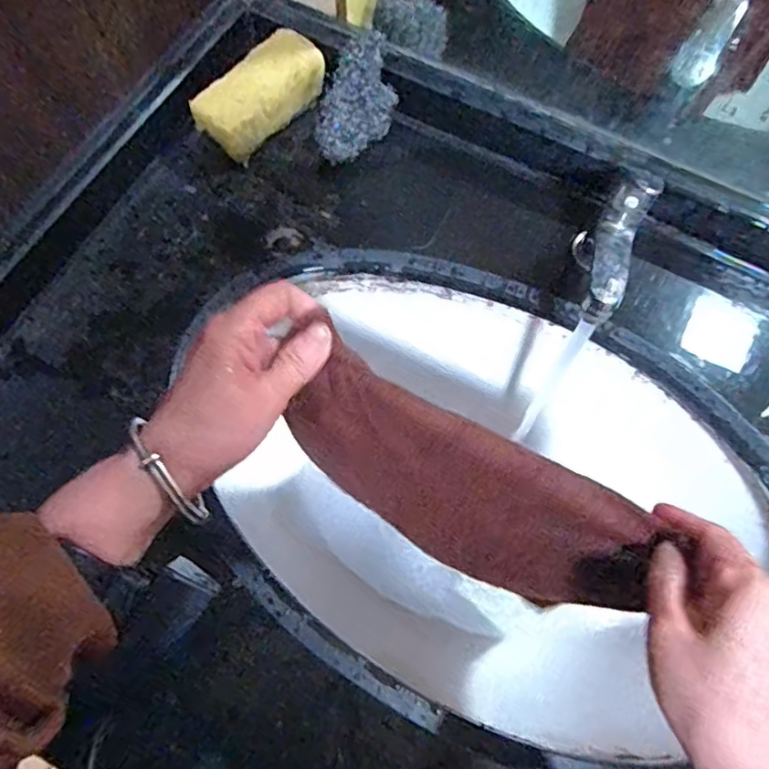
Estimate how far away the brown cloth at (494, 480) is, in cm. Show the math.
Edge pixels: (297, 393), (647, 606)
Physical span ≈ 25.0 cm
Apparent span = √((647 − 297)² + (606 − 393)²) = 410 px
Focal length ≈ 600 px
Distance from the camera = focal length × physical span / apparent span = 600 × 25.0 / 410 = 36.6 cm
